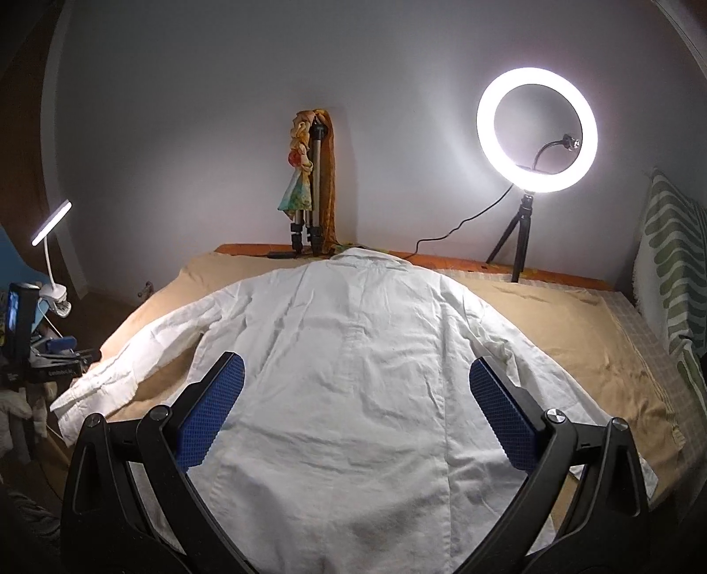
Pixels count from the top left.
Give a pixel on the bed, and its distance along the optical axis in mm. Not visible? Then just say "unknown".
[574, 326], 401 millimetres
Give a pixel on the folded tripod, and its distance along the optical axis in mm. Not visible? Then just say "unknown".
[317, 176], 553 millimetres
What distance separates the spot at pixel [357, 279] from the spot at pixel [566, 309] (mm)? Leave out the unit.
454
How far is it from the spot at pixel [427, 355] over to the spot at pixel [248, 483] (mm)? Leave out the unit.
280
